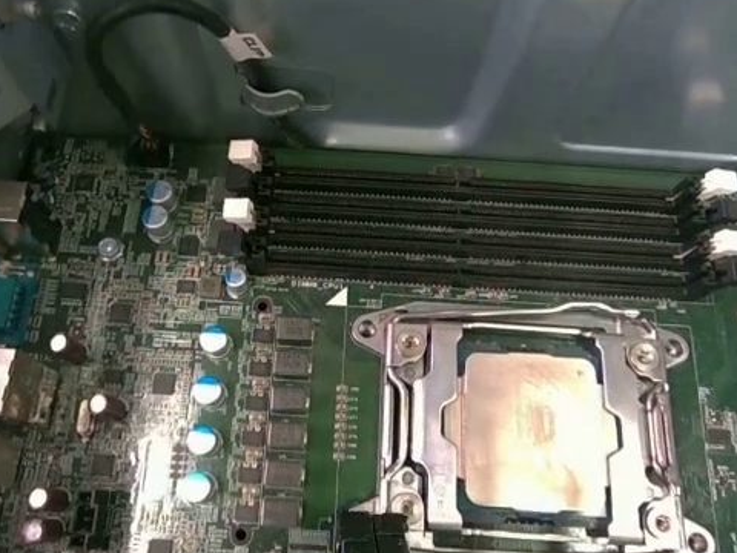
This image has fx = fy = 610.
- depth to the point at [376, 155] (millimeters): 206
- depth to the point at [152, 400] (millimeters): 172
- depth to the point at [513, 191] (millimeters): 201
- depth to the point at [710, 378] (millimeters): 188
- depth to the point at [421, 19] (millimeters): 161
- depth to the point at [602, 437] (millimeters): 172
